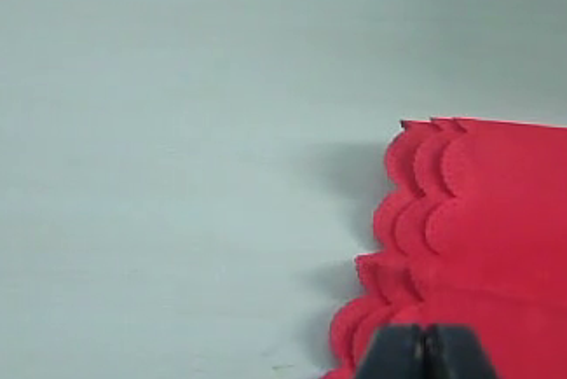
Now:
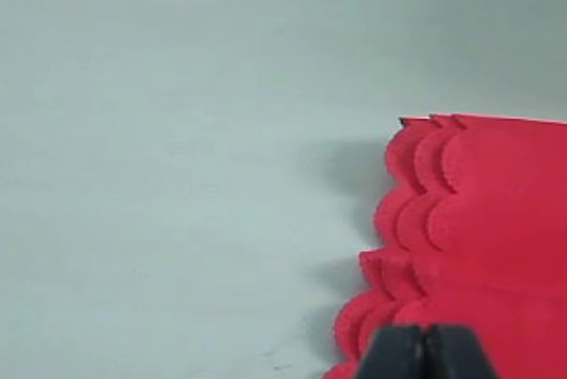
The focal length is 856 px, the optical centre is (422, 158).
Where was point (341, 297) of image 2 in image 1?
[336, 301]
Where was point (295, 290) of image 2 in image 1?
[291, 294]
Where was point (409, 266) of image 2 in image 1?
[406, 270]
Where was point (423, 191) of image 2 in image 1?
[422, 195]
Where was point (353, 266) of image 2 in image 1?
[349, 269]
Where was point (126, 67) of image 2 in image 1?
[123, 65]
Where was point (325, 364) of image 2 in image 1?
[319, 369]
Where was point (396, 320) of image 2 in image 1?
[393, 323]
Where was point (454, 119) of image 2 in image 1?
[455, 123]
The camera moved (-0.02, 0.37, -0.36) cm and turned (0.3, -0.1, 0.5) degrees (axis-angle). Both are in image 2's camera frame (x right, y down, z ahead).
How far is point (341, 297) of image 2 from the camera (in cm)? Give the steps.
In image 1: (336, 301)
Lens distortion: small
Without the rotation = (336, 301) rotated by (-0.3, 0.1, -0.5) degrees = (339, 306)
Shift in y = 306 - 297 = 9 px, too small to triangulate
Estimated depth ≈ 37.5 cm
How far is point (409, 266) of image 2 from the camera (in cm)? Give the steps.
In image 1: (406, 270)
Lens distortion: small
Without the rotation = (406, 270) rotated by (-0.3, 0.1, -0.5) degrees = (408, 275)
Shift in y = 275 - 266 = 9 px, too small to triangulate
Estimated depth ≈ 37.5 cm
